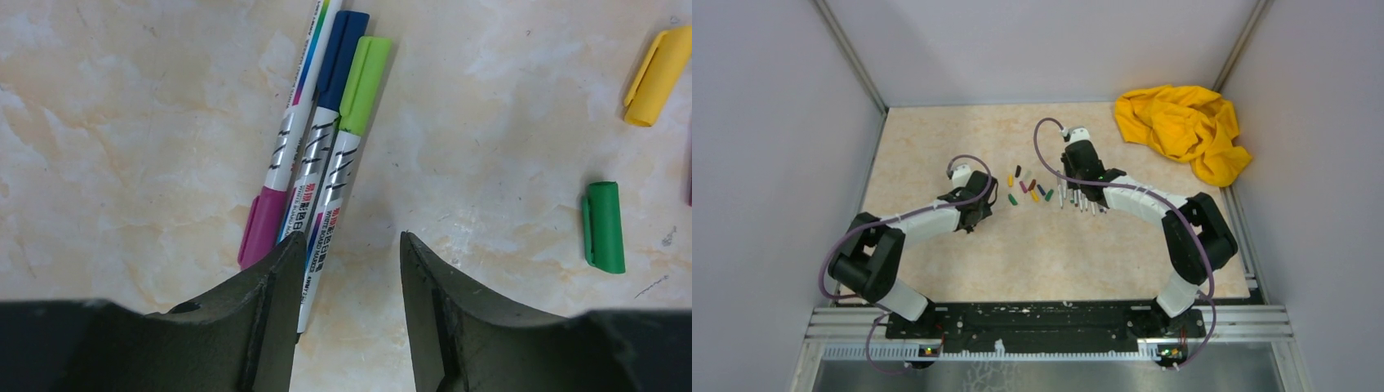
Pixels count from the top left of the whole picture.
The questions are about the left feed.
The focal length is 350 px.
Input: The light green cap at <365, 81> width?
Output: 1.2 centimetres
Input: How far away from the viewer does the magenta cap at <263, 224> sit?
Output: 14.8 centimetres
